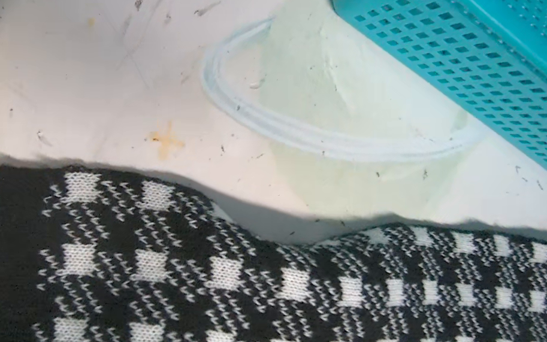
estimated depth of the spot at (x=244, y=209) (centimetres) ... 27.0
camera depth of the spot at (x=534, y=8) (centimetres) ... 43.2
distance camera to the spot at (x=30, y=155) (centimetres) ... 20.5
the spot at (x=42, y=145) z-depth (centimetres) ... 20.8
which farther the spot at (x=474, y=297) or the spot at (x=261, y=147) ... spot at (x=474, y=297)
the spot at (x=175, y=61) camera depth (centimetres) ... 25.1
